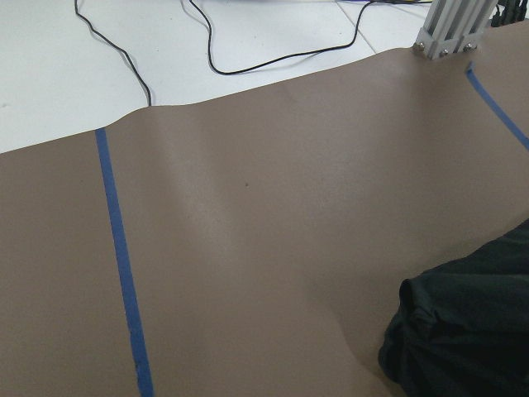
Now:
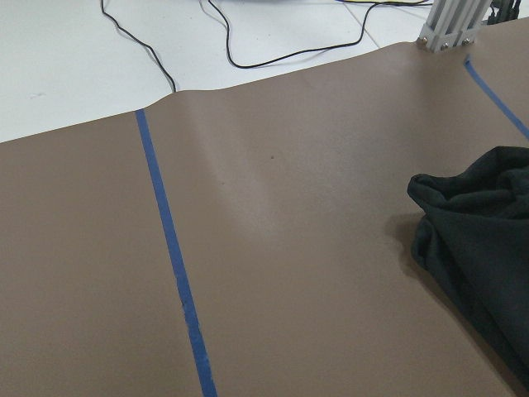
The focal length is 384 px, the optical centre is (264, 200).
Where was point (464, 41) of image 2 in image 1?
[465, 47]
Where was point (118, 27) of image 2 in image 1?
[92, 29]
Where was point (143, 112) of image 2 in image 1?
[104, 131]
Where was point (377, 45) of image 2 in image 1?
[371, 48]
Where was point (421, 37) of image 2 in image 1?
[417, 43]
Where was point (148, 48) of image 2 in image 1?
[122, 52]
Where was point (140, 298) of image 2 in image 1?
[88, 358]
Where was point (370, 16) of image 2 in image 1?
[364, 15]
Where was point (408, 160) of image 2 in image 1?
[401, 186]
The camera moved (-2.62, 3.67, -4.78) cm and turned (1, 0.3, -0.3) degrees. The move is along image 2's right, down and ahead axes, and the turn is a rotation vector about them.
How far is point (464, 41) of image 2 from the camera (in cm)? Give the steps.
Same point in image 1: (465, 47)
Lens distortion: small
Without the rotation = (465, 47) rotated by (-1, -0.3, 0.3) degrees = (462, 56)
Parallax in y = 56 − 41 = 15 px
Pixels from centre = 56 − 200 = -144 px
Depth = (focal length × move down − pixels from centre × move ahead) / parallax = (384 × 3.67 − (-144) × (-4.78)) / 15 = (1409.28 − 688.32) / 15 = 720.96 / 15 = 48.1 cm
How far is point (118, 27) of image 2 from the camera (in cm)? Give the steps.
Same point in image 1: (92, 29)
Lens distortion: small
Without the rotation = (92, 29) rotated by (-1, -0.3, 0.3) degrees = (92, 36)
Parallax in x = 92 − 118 = -26 px
Pixels from centre = 92 − 264 = -172 px
Depth = (focal length × move right − pixels from centre × move ahead) / parallax = (384 × (-2.62) − (-172) × (-4.78)) / (-26) = (-1006.08 − 822.16) / (-26) = -1828.24 / (-26) = 70.3 cm
